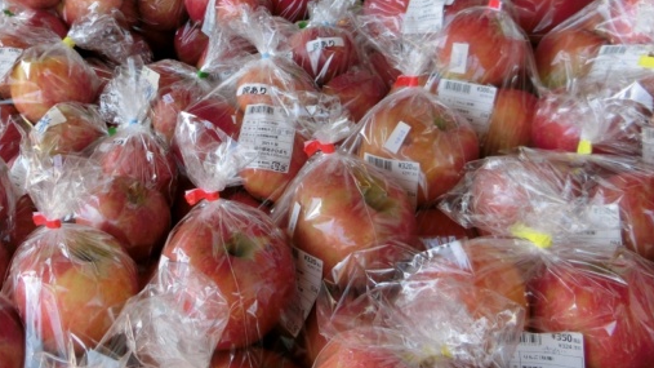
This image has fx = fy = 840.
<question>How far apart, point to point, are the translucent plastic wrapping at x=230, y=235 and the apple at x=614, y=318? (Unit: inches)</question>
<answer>9.4 inches</answer>
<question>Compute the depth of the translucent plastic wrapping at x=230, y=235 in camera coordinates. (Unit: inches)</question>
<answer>21.8 inches</answer>
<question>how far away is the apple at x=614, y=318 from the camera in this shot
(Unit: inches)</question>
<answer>18.5 inches</answer>
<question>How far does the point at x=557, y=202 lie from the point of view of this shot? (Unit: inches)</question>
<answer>21.4 inches</answer>
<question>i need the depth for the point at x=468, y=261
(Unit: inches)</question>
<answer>20.2 inches</answer>
